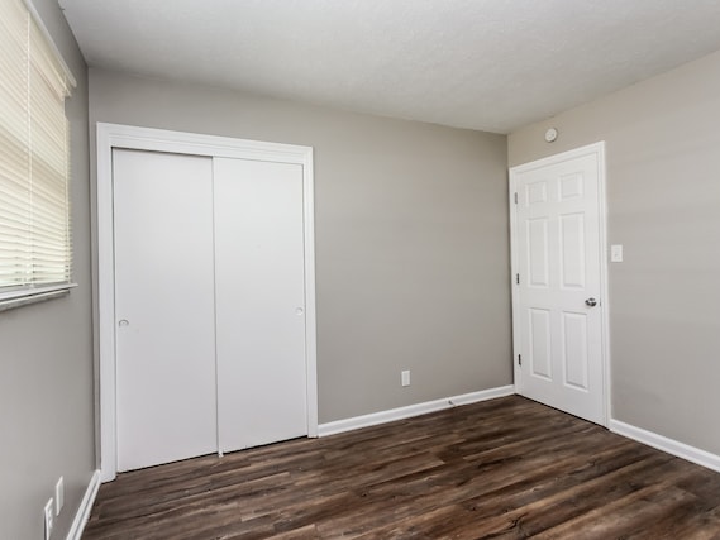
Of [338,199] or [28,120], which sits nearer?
[28,120]

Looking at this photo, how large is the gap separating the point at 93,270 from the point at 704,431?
380 centimetres

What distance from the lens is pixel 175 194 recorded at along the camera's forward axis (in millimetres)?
2361

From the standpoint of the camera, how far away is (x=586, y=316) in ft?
9.64

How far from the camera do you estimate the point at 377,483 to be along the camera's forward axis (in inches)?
83.8

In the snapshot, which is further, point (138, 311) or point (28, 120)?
point (138, 311)

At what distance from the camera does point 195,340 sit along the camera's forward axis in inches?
94.5

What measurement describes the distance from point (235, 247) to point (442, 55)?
1.75 metres

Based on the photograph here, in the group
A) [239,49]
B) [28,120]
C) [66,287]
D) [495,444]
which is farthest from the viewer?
[495,444]

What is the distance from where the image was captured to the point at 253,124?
8.37 ft

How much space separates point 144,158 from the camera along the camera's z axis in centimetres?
229

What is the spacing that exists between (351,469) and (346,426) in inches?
21.6

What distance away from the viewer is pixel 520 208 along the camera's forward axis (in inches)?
135

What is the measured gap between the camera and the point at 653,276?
8.29ft

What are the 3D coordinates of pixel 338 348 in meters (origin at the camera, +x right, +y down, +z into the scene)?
(-0.17, 0.60, 2.82)

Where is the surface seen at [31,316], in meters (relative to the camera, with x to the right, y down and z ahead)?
(-1.16, 0.17, 1.28)

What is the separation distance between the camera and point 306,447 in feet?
8.44

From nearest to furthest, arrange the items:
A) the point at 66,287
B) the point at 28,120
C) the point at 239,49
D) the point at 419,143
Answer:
the point at 28,120, the point at 66,287, the point at 239,49, the point at 419,143

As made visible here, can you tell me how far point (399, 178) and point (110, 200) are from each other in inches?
80.6

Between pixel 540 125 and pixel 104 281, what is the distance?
352cm

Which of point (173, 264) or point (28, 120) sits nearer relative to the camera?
point (28, 120)

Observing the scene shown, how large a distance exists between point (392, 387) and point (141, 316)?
1.92 meters

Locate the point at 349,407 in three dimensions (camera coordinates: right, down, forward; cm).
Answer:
(-8, 107, 286)
